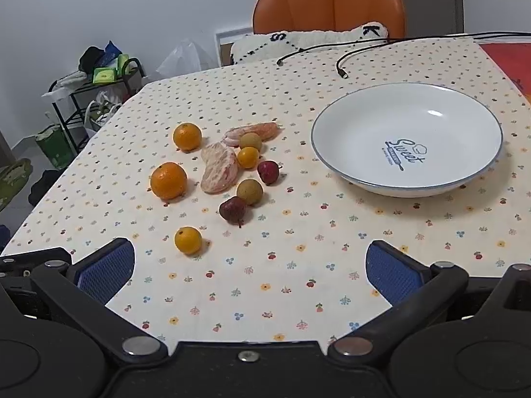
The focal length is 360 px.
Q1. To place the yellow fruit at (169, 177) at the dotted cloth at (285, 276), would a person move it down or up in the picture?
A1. Down.

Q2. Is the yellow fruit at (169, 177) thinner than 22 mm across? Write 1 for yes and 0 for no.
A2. 0

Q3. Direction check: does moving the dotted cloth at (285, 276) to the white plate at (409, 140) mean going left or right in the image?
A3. Right.

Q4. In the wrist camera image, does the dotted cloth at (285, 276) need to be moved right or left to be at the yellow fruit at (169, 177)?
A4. Left.

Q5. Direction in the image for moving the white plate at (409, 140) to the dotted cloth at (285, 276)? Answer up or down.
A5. Down.

